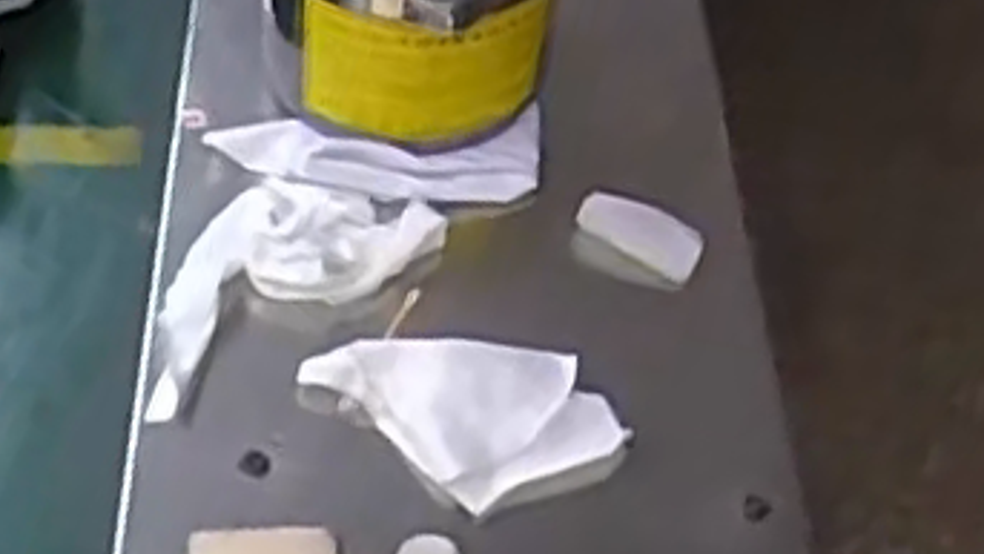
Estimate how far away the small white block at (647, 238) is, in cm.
73.8
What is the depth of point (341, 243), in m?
0.722
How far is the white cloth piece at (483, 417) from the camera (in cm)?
66.9
